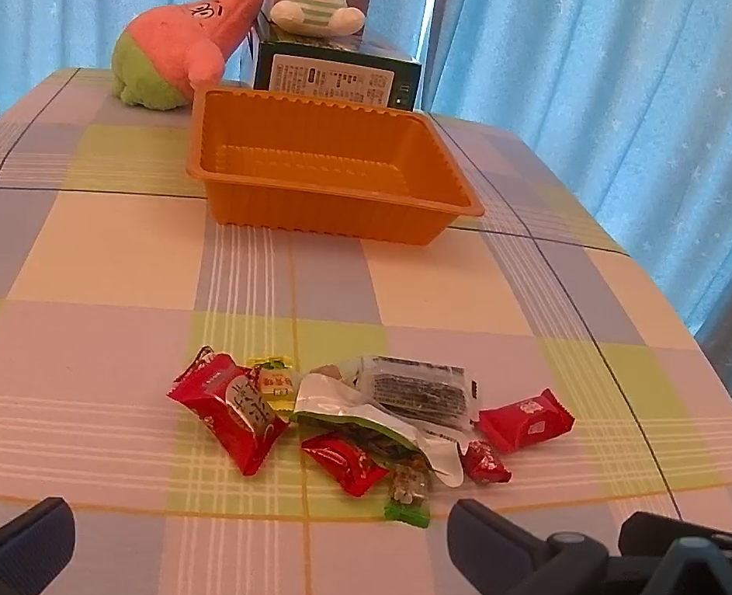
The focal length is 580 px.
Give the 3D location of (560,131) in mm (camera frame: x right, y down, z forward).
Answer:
(380, -320, 1045)

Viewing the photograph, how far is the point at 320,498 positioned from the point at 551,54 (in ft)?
2.997

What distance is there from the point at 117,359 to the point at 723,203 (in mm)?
1146

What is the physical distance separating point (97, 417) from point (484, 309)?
0.339 meters

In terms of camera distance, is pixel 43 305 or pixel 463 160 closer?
pixel 43 305

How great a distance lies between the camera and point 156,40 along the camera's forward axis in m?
0.657

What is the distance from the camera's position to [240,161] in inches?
24.11

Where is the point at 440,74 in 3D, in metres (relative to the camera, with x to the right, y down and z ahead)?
(0.143, -0.396, 0.979)

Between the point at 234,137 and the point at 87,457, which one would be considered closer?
the point at 87,457

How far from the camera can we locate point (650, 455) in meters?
0.418

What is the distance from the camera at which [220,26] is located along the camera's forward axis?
0.705 metres

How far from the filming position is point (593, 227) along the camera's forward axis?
0.746 m

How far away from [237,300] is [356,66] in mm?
381

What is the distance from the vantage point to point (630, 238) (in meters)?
1.153

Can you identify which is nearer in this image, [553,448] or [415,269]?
[553,448]

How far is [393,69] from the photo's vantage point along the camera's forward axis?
688mm

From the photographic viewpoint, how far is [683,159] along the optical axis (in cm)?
102.6

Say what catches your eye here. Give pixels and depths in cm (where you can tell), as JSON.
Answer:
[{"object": "tray", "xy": [331, 171]}, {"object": "snacks", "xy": [366, 419], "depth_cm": 33.2}]
